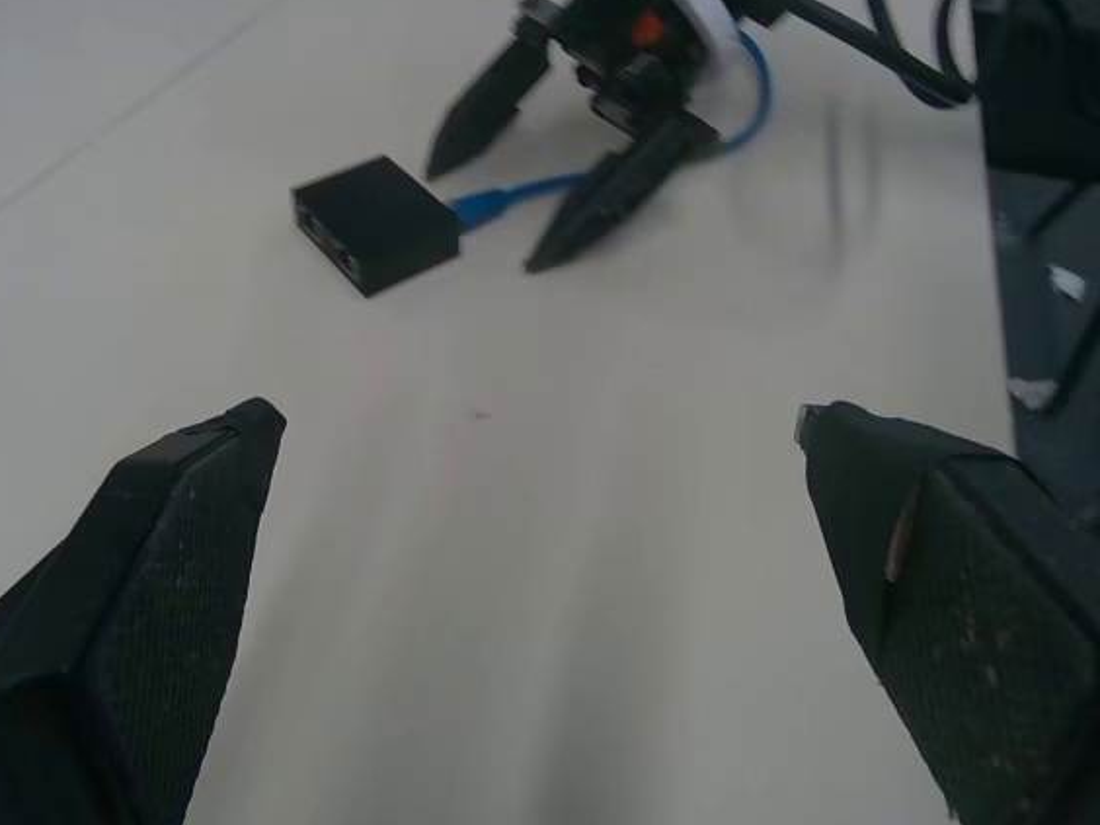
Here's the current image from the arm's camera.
Quick check: width of the small matte-black box?
=> 45 mm
How far does the small matte-black box lie from the point of view of this shot?
=> 282 mm
